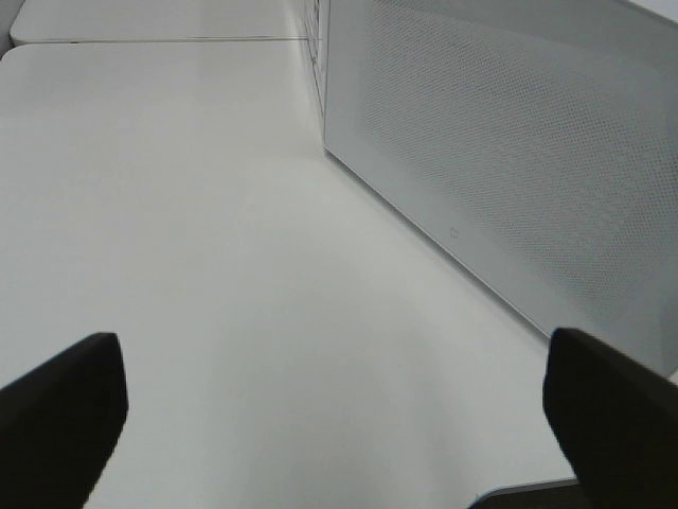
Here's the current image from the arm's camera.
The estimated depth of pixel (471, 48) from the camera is 13 inches.
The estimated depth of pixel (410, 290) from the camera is 17 inches.
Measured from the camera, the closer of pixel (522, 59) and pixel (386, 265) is pixel (522, 59).
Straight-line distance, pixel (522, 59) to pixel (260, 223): 10 inches.
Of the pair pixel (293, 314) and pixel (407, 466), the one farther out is pixel (293, 314).
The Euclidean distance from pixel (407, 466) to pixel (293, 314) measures 5 inches.
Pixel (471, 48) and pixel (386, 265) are 7 inches apart.
